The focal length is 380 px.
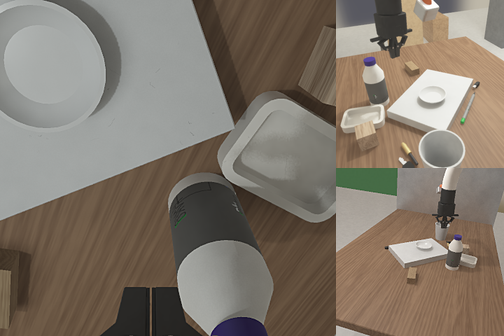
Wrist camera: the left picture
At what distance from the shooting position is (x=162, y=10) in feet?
0.72

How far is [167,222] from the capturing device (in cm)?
32.4

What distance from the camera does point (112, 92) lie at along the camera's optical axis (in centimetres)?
24.2

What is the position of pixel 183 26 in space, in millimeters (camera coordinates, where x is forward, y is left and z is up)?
(226, -9, 84)

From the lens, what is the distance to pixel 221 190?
0.28 meters

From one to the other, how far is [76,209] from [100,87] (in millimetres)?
126

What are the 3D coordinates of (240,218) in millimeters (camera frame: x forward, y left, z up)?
(257, -49, -34)

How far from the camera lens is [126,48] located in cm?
23.0

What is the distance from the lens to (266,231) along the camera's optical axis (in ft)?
1.10

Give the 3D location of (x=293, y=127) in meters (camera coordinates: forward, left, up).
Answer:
(0.287, -0.094, 0.030)

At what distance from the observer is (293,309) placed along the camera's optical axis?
384mm

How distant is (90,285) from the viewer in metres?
0.35

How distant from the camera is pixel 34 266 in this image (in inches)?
13.29
